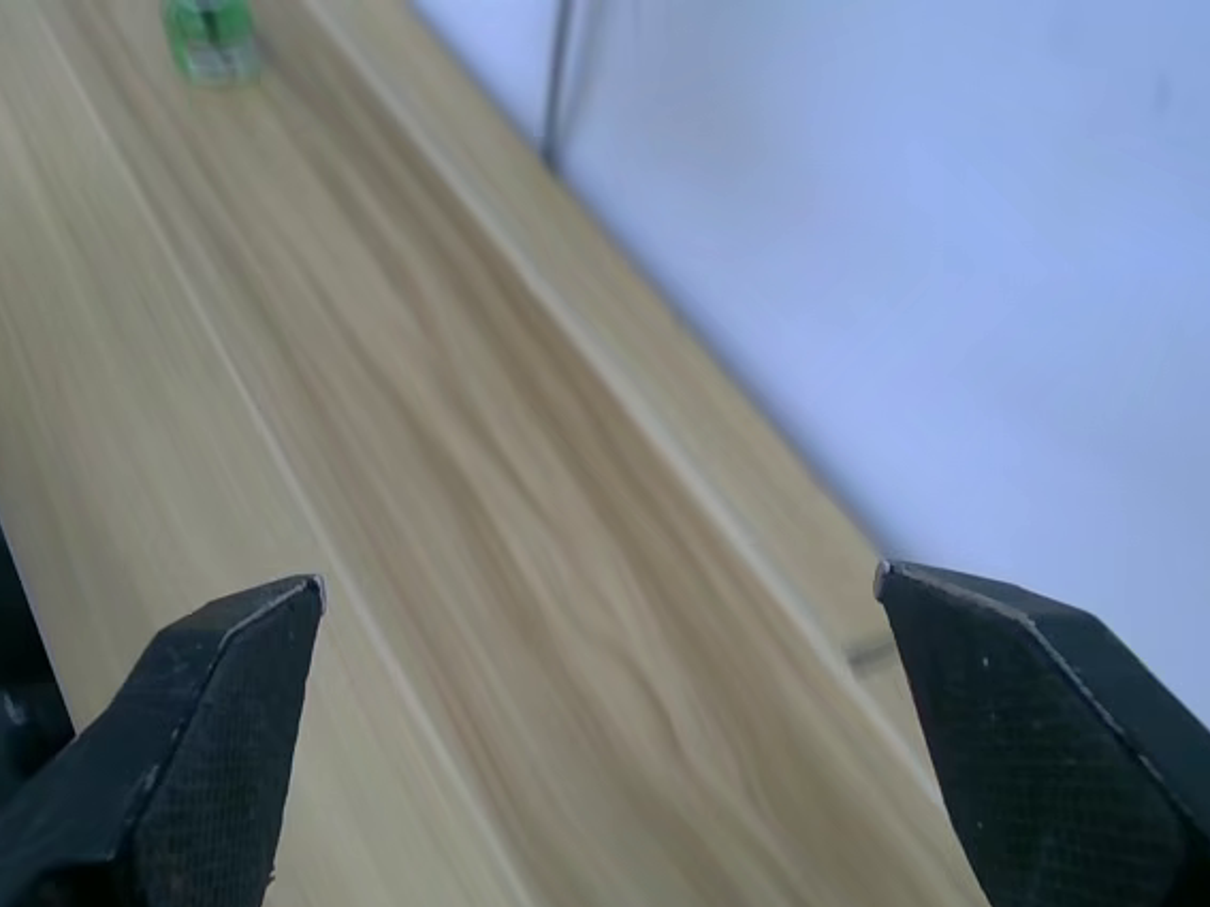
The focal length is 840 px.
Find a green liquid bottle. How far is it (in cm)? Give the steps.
Location: (208, 30)
Endpoints: (171, 42), (255, 42)
Apparent size = 255 - 171 = 84 px
Real size ≈ 4.4 cm
Depth = focal length × real size / apparent size = 840 × 4.4 / 84 = 44.0 cm
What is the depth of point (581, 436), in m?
0.378
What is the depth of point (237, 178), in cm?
43.2
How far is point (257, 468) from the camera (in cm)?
34.6
